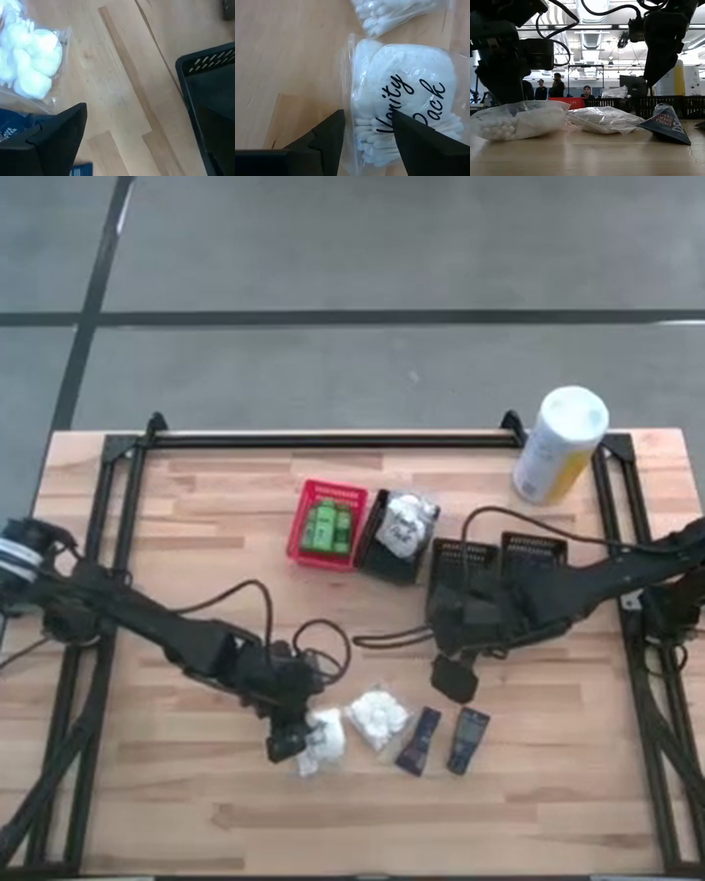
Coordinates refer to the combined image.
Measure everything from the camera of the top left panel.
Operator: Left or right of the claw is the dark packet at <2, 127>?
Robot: For the dark packet at <2, 127>, it's left.
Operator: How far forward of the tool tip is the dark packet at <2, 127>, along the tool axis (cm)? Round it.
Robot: Looks like 5 centimeters.
